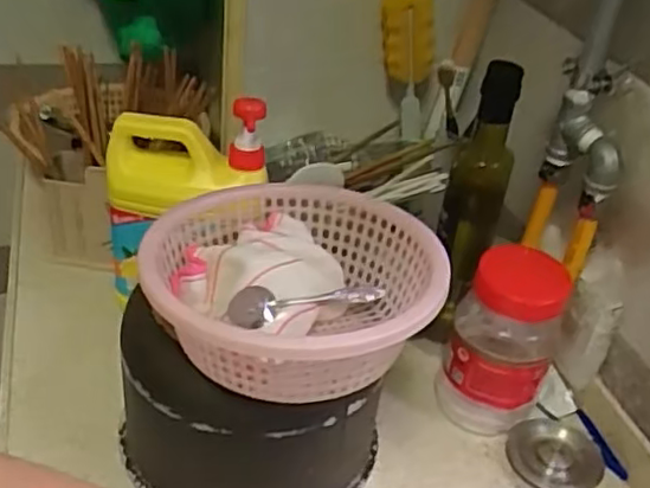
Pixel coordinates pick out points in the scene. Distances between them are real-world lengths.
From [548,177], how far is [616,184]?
0.07 meters

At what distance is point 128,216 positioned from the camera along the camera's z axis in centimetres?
68.2

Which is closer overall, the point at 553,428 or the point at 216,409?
the point at 216,409

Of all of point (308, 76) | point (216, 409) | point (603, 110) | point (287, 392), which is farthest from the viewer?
point (308, 76)

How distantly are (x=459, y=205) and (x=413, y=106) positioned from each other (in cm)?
19.5

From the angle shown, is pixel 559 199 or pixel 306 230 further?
pixel 559 199

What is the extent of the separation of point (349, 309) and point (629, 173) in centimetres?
26.8

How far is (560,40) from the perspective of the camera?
75.0 centimetres

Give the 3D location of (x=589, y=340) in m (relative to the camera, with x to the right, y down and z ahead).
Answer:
(0.236, 0.087, 0.683)

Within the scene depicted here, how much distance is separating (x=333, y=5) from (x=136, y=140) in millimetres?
286

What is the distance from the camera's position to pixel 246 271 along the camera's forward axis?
20.74 inches

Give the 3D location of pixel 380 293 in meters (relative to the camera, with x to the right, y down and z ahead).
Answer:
(0.042, 0.037, 0.571)

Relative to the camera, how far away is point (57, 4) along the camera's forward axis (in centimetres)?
100.1

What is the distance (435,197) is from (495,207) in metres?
0.07

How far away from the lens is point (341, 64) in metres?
0.93

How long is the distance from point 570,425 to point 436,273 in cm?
29.7

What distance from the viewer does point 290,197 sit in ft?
1.96

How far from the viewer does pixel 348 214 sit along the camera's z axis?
0.59 metres

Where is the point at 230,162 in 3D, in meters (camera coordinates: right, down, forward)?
(-0.083, -0.070, 0.660)

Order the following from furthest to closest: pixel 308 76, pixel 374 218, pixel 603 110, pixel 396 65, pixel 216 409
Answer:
pixel 308 76 > pixel 396 65 > pixel 603 110 > pixel 374 218 > pixel 216 409

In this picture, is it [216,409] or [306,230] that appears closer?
[216,409]

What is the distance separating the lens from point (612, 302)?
0.66 meters

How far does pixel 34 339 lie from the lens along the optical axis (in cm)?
73.7
